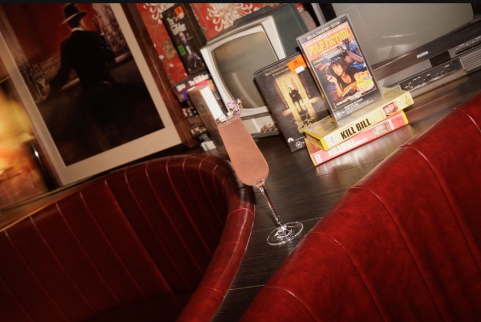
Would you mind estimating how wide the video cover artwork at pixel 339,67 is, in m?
0.11
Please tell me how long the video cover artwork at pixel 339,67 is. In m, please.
0.18
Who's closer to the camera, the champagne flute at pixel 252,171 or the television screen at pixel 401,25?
champagne flute
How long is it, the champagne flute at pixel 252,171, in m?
0.24
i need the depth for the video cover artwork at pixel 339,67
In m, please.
1.40
